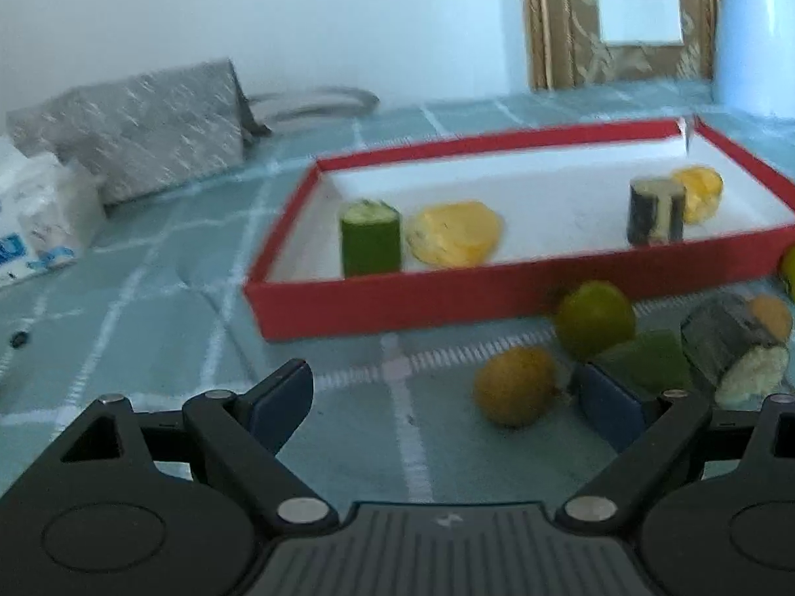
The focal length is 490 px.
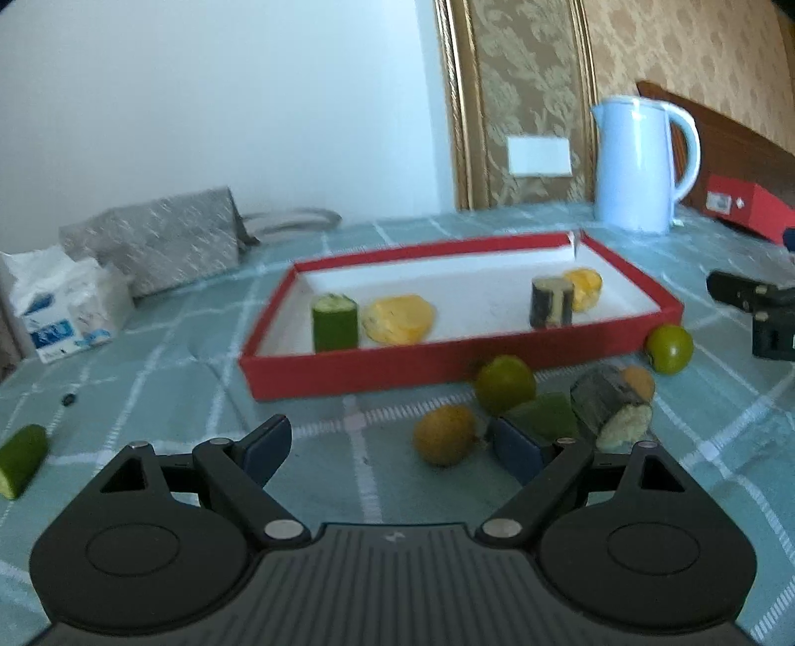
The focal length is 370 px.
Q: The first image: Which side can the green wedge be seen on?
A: right
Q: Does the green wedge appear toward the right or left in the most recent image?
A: right
